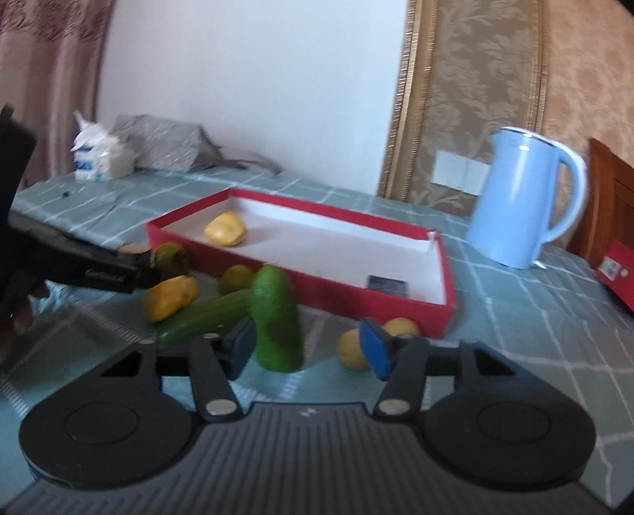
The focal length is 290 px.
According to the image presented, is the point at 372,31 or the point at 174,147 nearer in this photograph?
the point at 174,147

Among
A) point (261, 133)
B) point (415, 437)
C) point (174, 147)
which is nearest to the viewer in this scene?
point (415, 437)

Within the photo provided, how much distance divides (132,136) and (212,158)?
0.228 meters

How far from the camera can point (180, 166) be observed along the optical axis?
62.5 cm

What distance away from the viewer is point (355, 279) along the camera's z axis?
1.036 feet

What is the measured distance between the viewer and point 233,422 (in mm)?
51

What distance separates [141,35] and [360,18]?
2.889ft

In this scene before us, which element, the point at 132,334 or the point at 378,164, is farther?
the point at 378,164

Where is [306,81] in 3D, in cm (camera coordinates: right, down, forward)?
(-0.2, -50.9, 78.6)

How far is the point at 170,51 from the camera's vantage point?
2.745 feet

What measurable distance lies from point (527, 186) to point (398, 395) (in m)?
0.498

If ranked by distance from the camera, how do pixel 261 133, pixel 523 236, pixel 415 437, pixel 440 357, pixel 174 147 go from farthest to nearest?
pixel 261 133 > pixel 174 147 > pixel 523 236 > pixel 440 357 > pixel 415 437

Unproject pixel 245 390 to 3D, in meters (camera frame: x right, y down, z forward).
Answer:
(-0.039, 0.089, 0.171)

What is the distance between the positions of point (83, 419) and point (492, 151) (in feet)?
2.825

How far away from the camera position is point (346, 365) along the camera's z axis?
20.3 centimetres

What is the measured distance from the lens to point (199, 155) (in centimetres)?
64.4

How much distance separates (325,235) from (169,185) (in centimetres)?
35.6

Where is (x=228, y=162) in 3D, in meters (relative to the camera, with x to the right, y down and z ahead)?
(-0.220, -0.246, 0.779)

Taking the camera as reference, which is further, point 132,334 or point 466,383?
point 132,334

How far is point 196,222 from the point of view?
14.79 inches

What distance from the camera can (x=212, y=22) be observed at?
76.6cm

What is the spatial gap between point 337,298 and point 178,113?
0.998 metres

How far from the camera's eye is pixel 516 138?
386 millimetres
